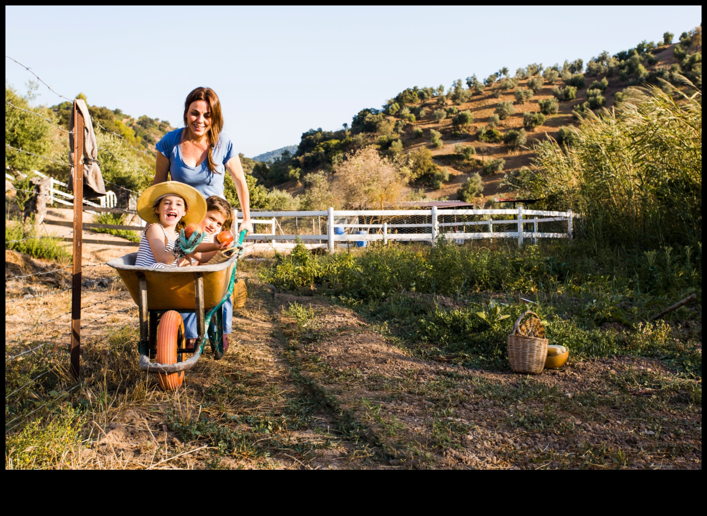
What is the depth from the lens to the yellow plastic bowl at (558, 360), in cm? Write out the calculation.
Opposite edges: (545, 362), (567, 358)
Real size across the line of sight ≈ 16.1 cm
Size in pixels = √((567 - 545)² + (362 - 358)²) = 22 px
Focal length ≈ 470 px
Distance from the camera = focal length × real size / size in pixels = 470 × 16.1 / 22 = 344.0 cm
